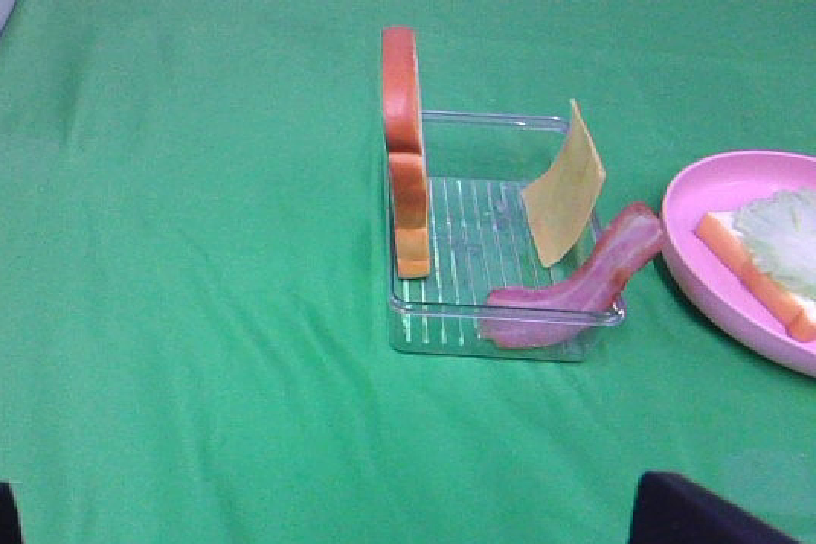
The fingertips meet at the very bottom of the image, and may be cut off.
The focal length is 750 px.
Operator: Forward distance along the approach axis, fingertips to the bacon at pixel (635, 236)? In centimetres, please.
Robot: 31.5 cm
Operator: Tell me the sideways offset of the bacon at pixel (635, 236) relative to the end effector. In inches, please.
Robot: right 7.1 in
